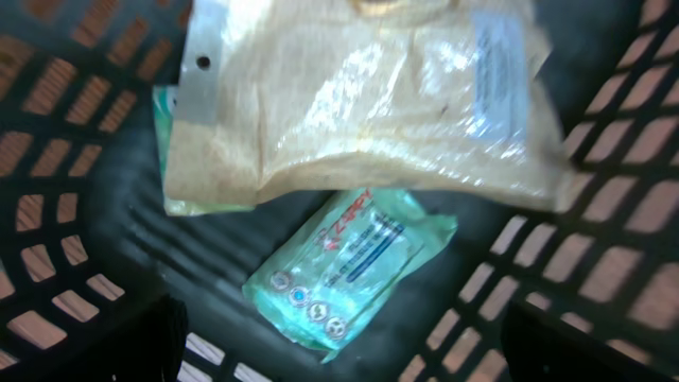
The span of the green wipes pack at pixel x=319, y=290 along its longest direction is 4.7 inches.
Side to side, the width of the green wipes pack at pixel x=319, y=290 is about 2.7 inches.
